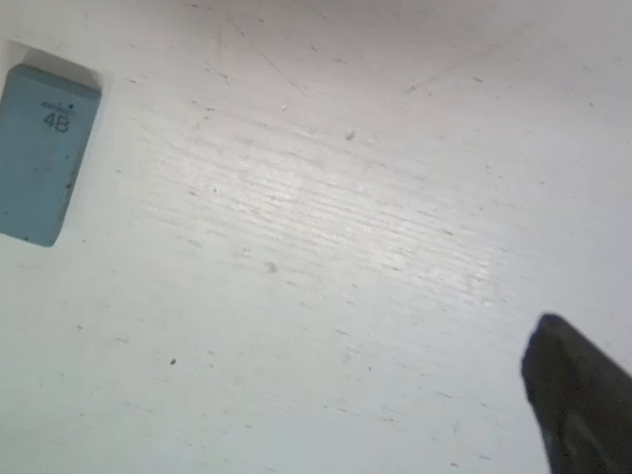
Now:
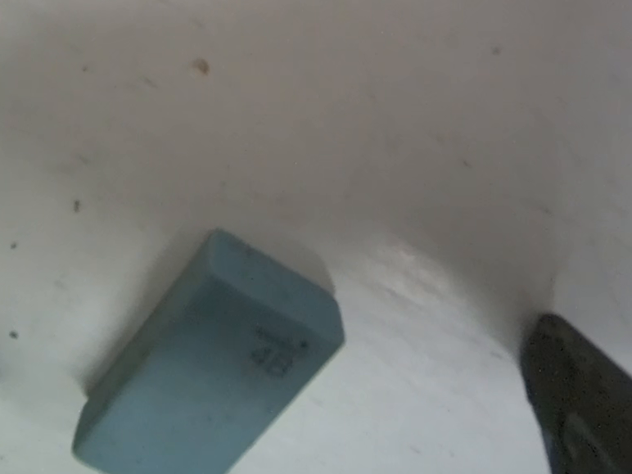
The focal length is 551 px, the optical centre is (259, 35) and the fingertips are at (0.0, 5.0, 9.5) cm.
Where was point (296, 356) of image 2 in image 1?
[70, 115]
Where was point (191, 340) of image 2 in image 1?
[11, 119]
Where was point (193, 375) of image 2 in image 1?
[18, 142]
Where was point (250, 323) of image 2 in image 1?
[38, 100]
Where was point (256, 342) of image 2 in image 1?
[44, 111]
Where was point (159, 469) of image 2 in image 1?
[20, 216]
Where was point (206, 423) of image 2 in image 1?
[35, 174]
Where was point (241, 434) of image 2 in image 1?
[59, 178]
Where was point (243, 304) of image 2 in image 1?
[32, 88]
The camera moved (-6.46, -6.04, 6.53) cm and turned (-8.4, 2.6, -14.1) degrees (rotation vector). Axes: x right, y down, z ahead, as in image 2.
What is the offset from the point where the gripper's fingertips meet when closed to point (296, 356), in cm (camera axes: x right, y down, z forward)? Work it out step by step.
Match in image 1: (70, 115)
Lens distortion: small
Corrected for the turn = (70, 115) rotated by (8.4, -2.6, 14.1) degrees = (39, -17)
Shift in y = -17 - 356 = -373 px
Pixels from centre = -17 - 35 = -52 px
Depth = (focal length × move down - pixels from centre × move ahead) / shift = (551 × (-6.04) - (-52) × 6.53) / (-373) = (-3328.04 - (-339.56)) / (-373) = -2988.48 / (-373) = 8.0 cm
Right of the camera ≈ 0.5 cm
Down from the camera ≈ 4.4 cm
Offset = (right, down, depth) - fingertips = (0.5, 4.4, 8.0) - (0.0, 5.0, 9.5) = (0.5, -0.6, -1.5) cm
Between the fingers? maybe
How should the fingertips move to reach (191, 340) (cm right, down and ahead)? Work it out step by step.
Match in image 1: (11, 119)
Lens distortion: small
Corrected for the turn = (11, 119) rotated by (8.4, -2.6, 14.1) degrees = (-22, -28)
Shift in y = -28 - 340 = -368 px
Pixels from centre = -28 - 35 = -63 px
Depth = (focal length × move down - pixels from centre × move ahead) / shift = (551 × (-6.04) - (-63) × 6.53) / (-368) = (-3328.04 - (-411.39)) / (-368) = -2916.65 / (-368) = 7.9 cm
Right of the camera ≈ -1.0 cm
Down from the camera ≈ 4.1 cm
Offset = (right, down, depth) - fingertips = (-1.0, 4.1, 7.9) - (0.0, 5.0, 9.5) = (-1.0, -0.9, -1.6) cm
Between the fingers? maybe
